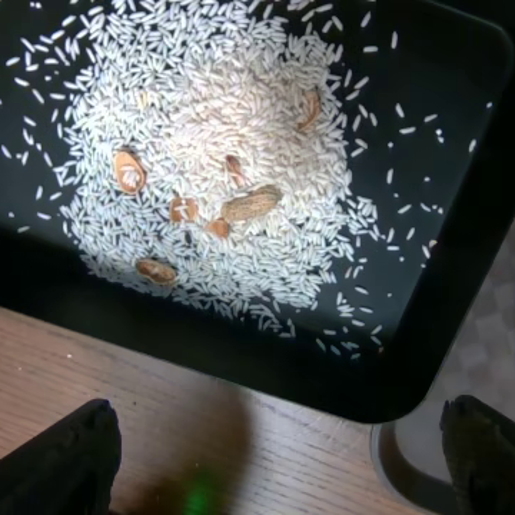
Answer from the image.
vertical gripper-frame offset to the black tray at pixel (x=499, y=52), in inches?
Up 2.5 inches.
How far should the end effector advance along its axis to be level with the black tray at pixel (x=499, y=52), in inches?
5.6 inches.
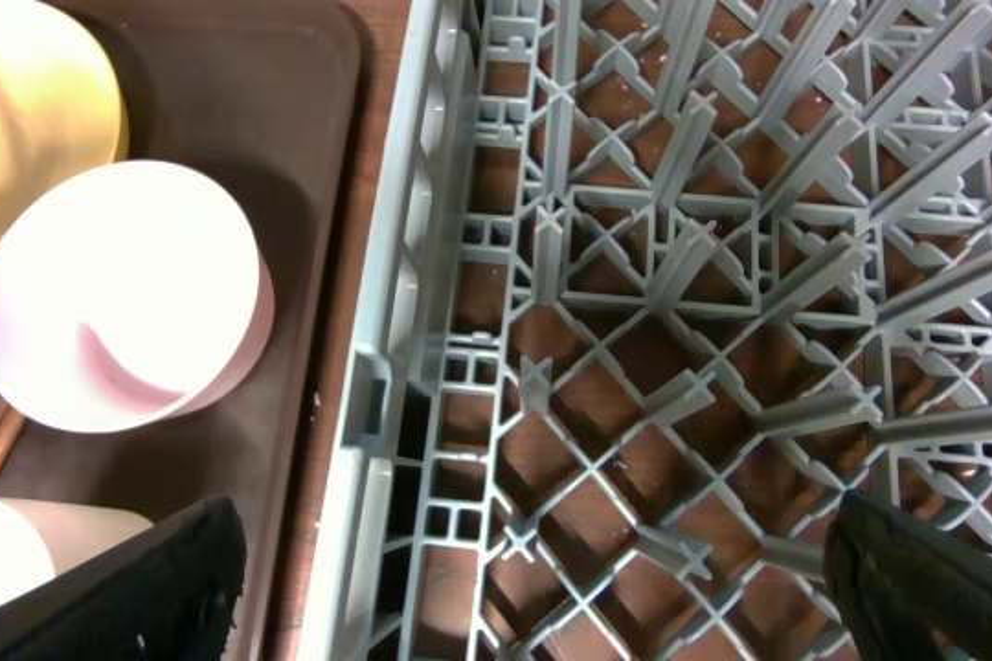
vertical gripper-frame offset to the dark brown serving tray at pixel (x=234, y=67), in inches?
Up 2.6 inches.
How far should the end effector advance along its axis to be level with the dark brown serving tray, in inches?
11.3 inches.
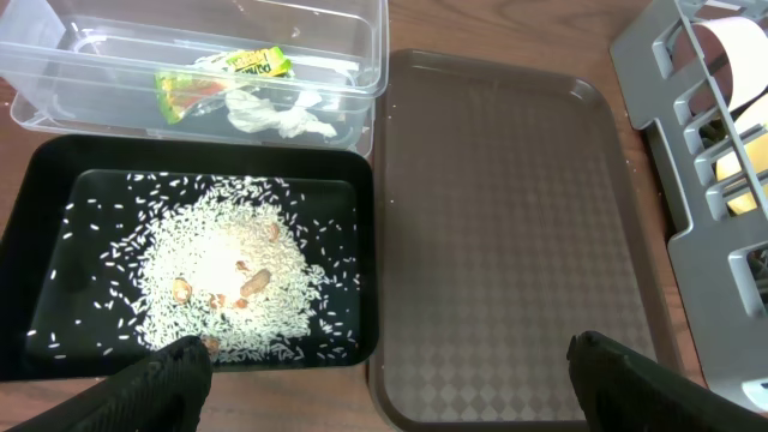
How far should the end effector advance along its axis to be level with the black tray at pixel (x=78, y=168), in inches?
9.9 inches.
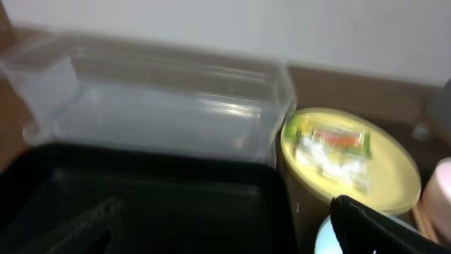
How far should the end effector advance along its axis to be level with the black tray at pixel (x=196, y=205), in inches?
4.5 inches.
